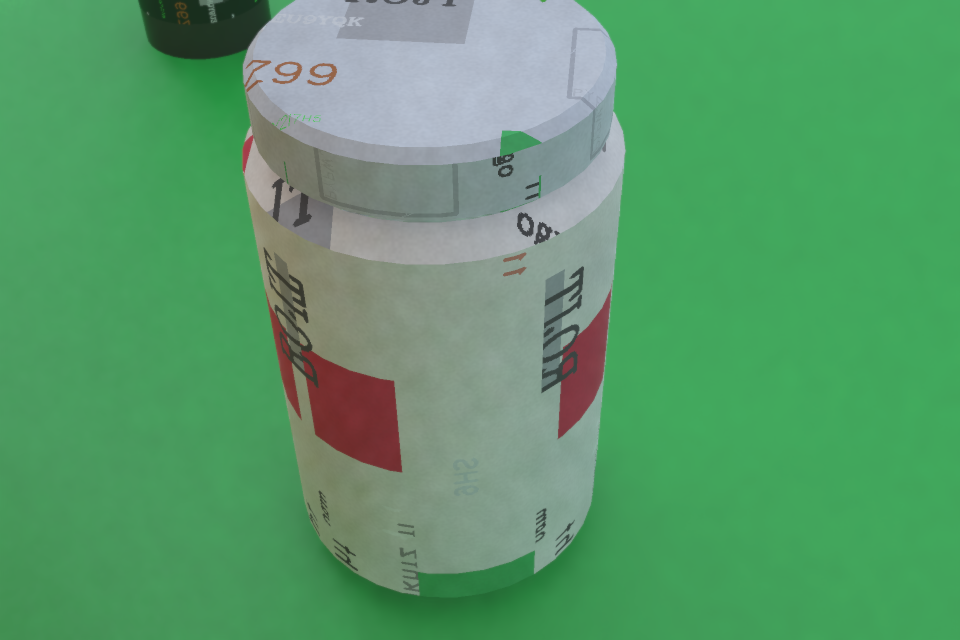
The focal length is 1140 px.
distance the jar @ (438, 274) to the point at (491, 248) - 0.4 inches
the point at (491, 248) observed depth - 7.5 inches
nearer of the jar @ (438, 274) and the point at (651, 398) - The jar @ (438, 274)
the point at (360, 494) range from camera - 9.4 inches
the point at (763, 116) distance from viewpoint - 16.0 inches
